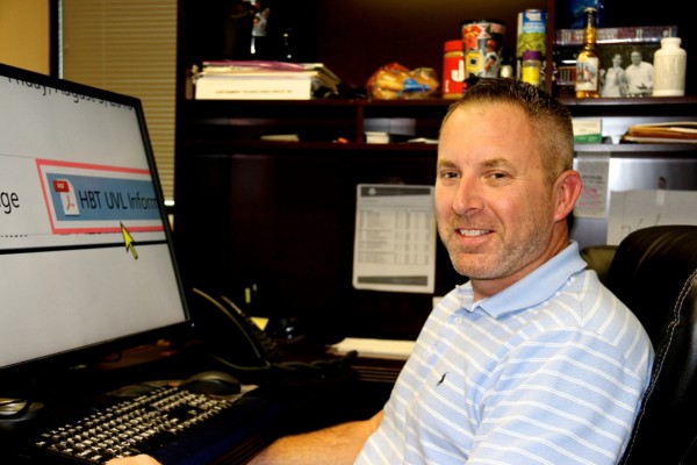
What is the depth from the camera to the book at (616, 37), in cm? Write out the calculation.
Edge pixels: (555, 37), (677, 33)
Physical span parallel to the image plane ≈ 33.9 cm
Apparent span = √((677 - 555)² + (37 - 33)²) = 122 px
Focal length ≈ 770 px
Depth = focal length · physical span / apparent span = 770 · 33.9 / 122 = 214.0 cm
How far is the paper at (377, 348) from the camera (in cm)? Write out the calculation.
Edge pixels: (329, 346), (412, 350)
Physical span parallel to the image plane ≈ 24.5 cm
Apparent span = √((412 - 329)² + (350 - 346)²) = 83 px
Depth = focal length · physical span / apparent span = 770 · 24.5 / 83 = 227.3 cm
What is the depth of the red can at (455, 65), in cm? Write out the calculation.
Edge pixels: (453, 39), (453, 98)
Physical span parallel to the image plane ≈ 17.1 cm
Apparent span = 98 - 39 = 59 px
Depth = focal length · physical span / apparent span = 770 · 17.1 / 59 = 223.2 cm
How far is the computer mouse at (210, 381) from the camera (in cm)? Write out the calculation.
Edge pixels: (180, 383), (241, 386)
Physical span parallel to the image plane ≈ 11.6 cm
Apparent span = √((241 - 180)² + (386 - 383)²) = 61 px
Depth = focal length · physical span / apparent span = 770 · 11.6 / 61 = 146.4 cm
